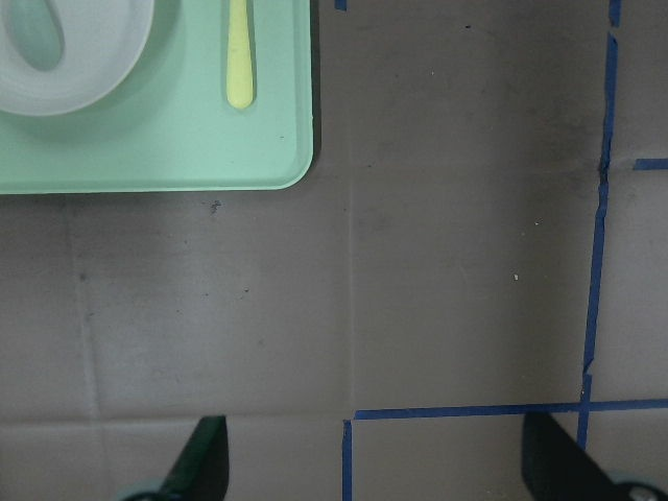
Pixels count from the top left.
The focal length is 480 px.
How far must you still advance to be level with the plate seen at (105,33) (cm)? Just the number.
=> 26.7
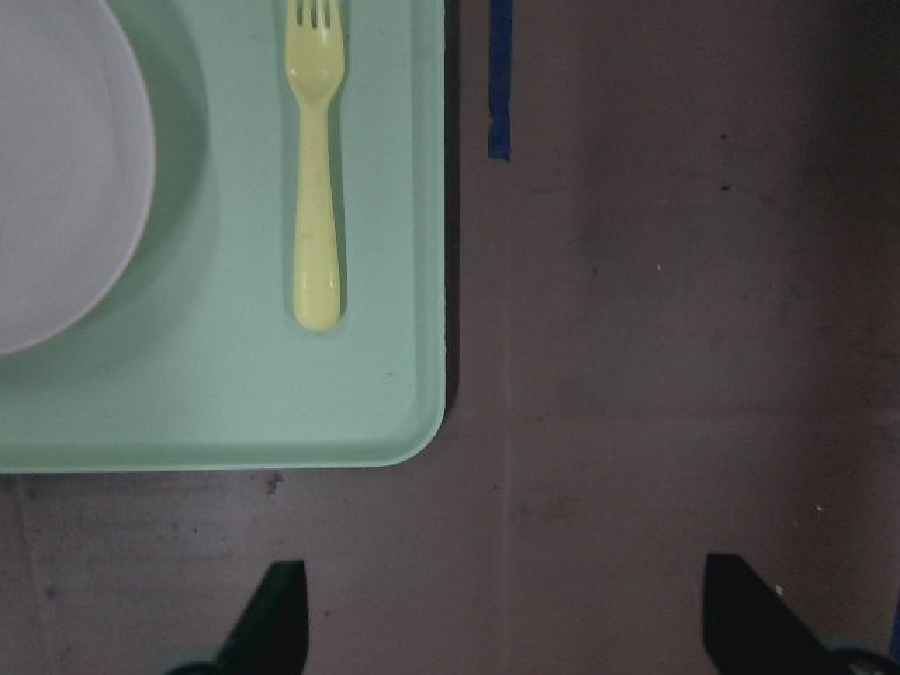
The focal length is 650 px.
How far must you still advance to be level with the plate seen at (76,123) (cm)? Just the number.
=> 14.9
